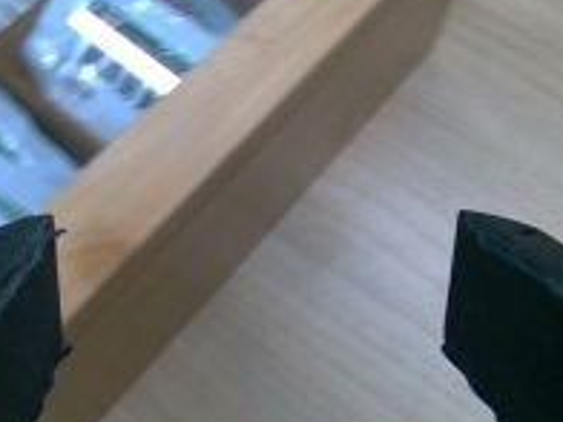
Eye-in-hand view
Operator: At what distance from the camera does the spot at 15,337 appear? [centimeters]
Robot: 7.4 centimeters
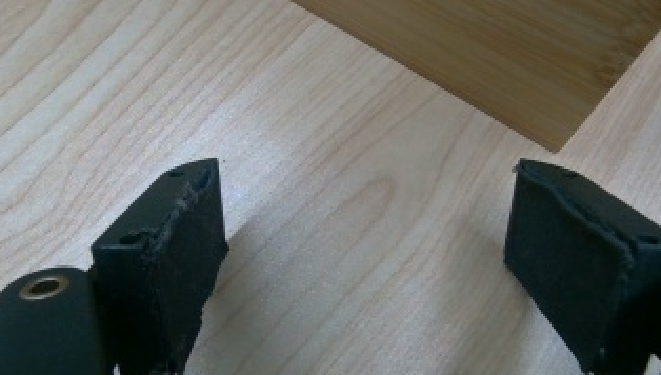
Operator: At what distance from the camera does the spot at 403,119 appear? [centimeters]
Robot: 12.1 centimeters
